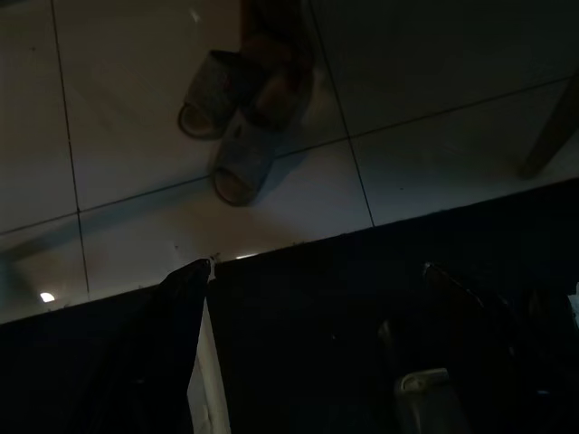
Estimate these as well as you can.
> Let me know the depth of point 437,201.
The depth of point 437,201 is 63.1cm.
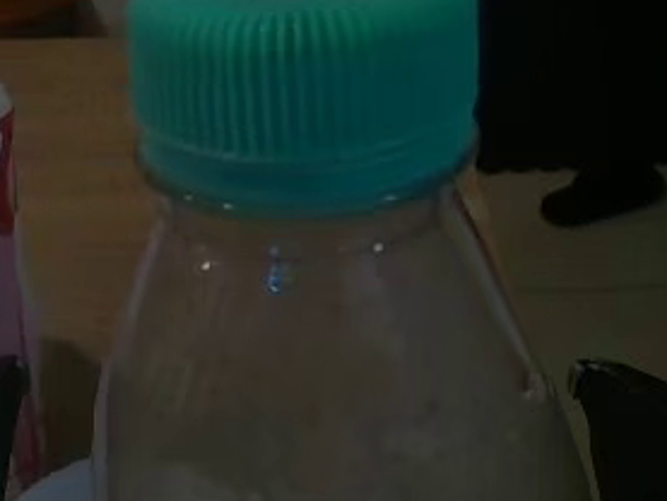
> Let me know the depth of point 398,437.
The depth of point 398,437 is 9.0cm.
